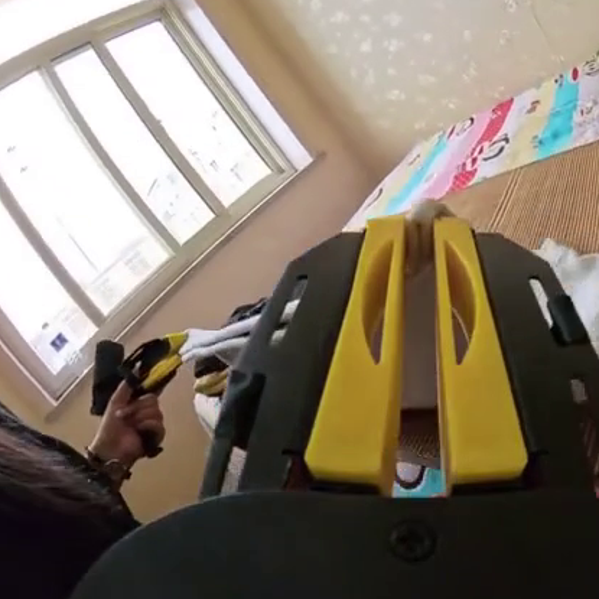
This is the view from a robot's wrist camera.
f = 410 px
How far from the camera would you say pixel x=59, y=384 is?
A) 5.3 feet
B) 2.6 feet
A)
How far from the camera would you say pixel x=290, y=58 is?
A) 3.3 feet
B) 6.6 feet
B)
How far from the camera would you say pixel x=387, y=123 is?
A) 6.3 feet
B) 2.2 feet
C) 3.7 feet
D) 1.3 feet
A)
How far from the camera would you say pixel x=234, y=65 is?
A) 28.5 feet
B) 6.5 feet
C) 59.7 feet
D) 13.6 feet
B)
